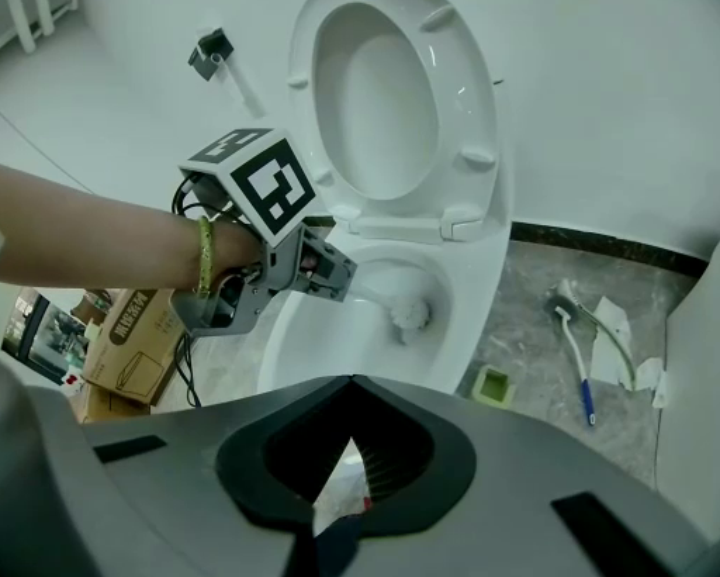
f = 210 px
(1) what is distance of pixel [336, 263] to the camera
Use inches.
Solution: 9.0 in
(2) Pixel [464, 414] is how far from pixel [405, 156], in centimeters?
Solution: 38.5 cm
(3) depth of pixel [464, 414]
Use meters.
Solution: 0.070 m
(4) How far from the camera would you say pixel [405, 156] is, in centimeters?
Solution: 33.1 cm
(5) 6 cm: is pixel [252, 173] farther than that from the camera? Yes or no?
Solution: yes
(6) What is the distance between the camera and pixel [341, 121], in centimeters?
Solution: 32.5 cm
